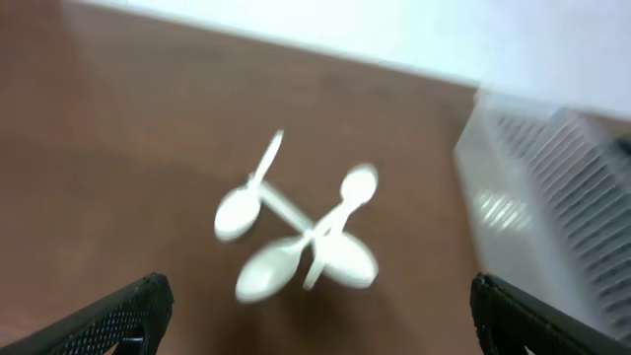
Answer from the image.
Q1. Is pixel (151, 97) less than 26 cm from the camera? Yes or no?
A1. no

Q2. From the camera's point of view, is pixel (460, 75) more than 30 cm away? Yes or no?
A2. yes

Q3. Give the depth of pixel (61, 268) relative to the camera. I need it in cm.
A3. 25.7 cm

